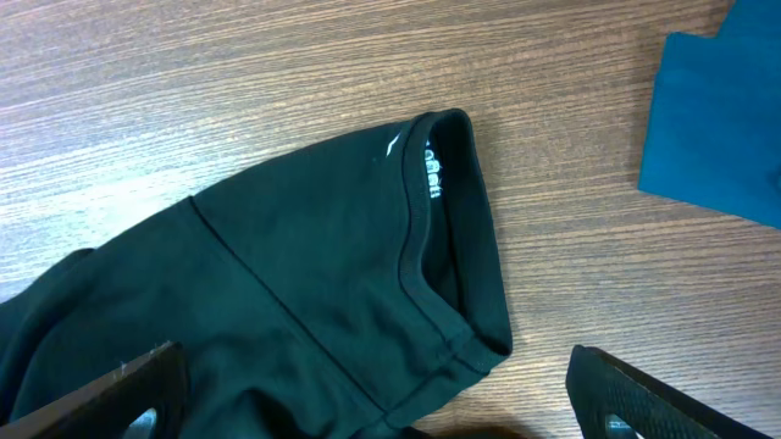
If the hand sits mid-frame, which side of it, left or right, has more room to spare because of the dark fabric near x=266, y=274? Format: JSON Answer: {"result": "right"}
In a per-half count of items, which half's total, right or left, does the bright blue garment near x=712, y=156 add to? Format: JSON Answer: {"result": "right"}
